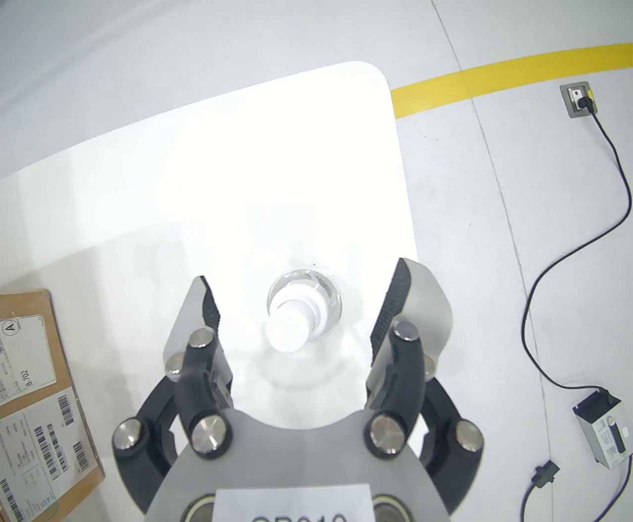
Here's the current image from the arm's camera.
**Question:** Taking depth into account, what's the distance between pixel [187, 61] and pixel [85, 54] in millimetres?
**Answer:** about 506mm

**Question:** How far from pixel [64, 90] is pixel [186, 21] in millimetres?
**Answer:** about 596mm

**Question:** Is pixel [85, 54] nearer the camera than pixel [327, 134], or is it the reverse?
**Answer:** pixel [327, 134]

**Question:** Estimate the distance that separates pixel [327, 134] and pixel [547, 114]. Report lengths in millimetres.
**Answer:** about 932mm

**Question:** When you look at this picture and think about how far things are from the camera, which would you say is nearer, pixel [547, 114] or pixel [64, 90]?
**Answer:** pixel [547, 114]

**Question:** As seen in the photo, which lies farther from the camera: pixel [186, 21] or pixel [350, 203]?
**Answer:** pixel [186, 21]

